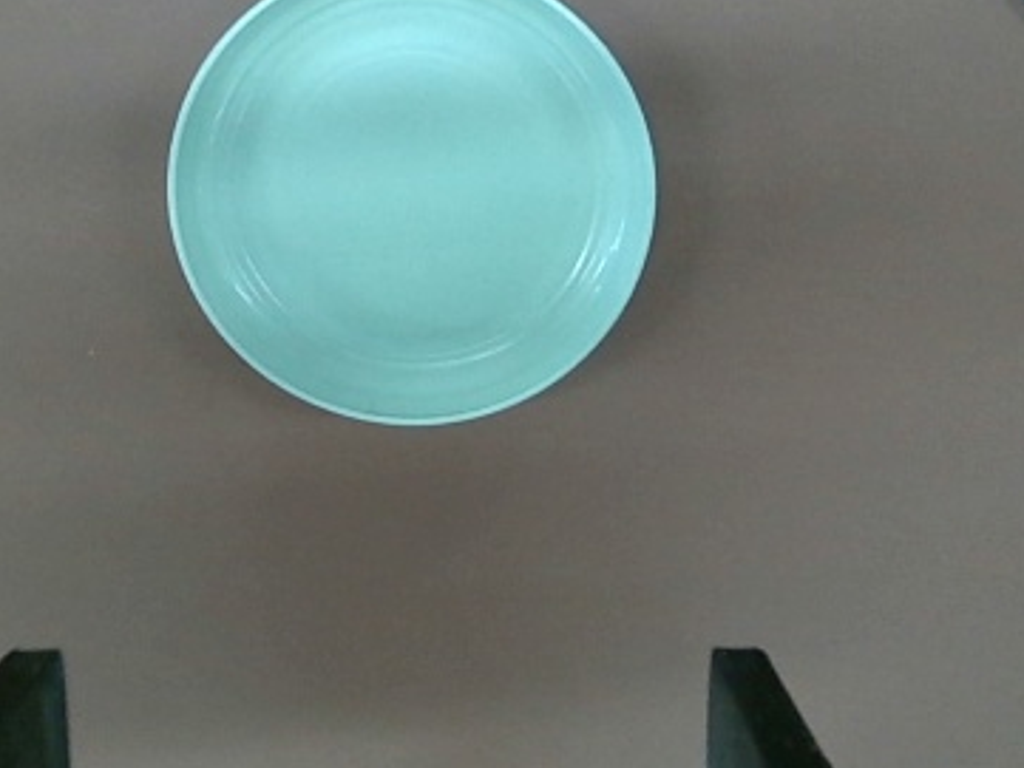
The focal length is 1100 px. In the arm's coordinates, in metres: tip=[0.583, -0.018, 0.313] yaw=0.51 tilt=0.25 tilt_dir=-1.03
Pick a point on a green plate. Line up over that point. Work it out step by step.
Green plate: at (409, 168)
Where the gripper would land: (427, 161)
Error right in the image ~ -0.007 m
Error up in the image ~ -0.003 m
Image right, in the arm's axes = (cos(yaw), sin(yaw)) = (cos(0.51), sin(0.51)) = (0.873, 0.488)
Image up, in the arm's axes = (-sin(yaw), cos(yaw)) = (-0.488, 0.873)
Move = error right * image right + error up * image up = -0.007 * (0.873, 0.488) + (-0.003) * (-0.488, 0.873) = (-0.005, -0.006) m
New position = tip + move = (0.583, -0.018) + (-0.005, -0.006) = (0.578, -0.024) m
Length of the move = sqrt((-0.005)**2 + (-0.006)**2) = 0.008 m
Lined up already (within 0.02 m)? 0.008 < 0.02, so yes
